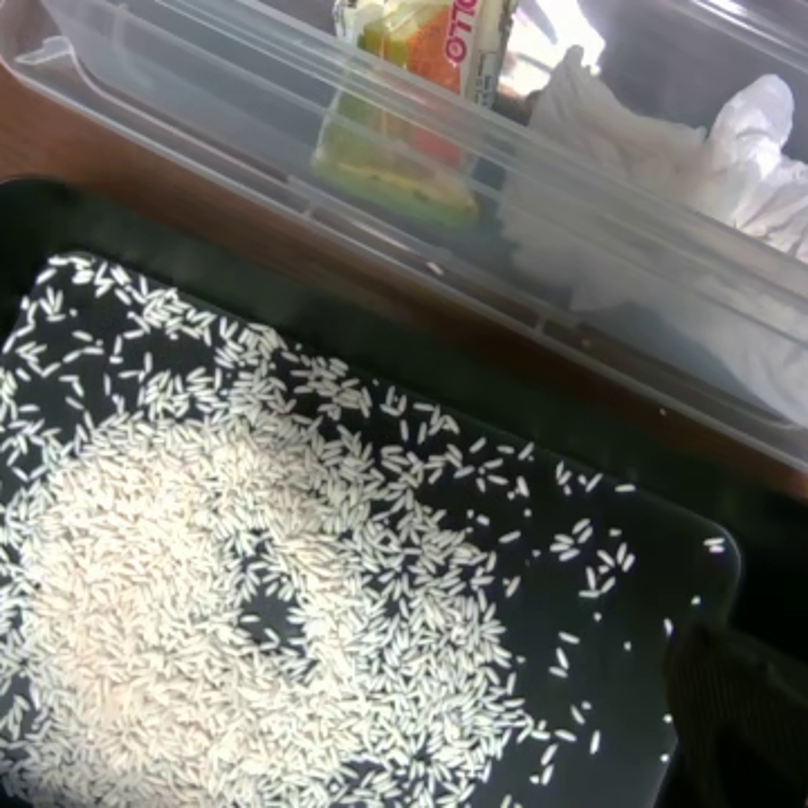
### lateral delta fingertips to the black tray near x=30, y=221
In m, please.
left 0.087

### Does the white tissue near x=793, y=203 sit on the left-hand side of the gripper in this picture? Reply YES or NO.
NO.

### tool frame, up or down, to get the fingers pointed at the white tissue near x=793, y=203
up

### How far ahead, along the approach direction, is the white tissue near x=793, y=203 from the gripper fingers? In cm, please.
14.2

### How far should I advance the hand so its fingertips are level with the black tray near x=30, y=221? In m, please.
0.151

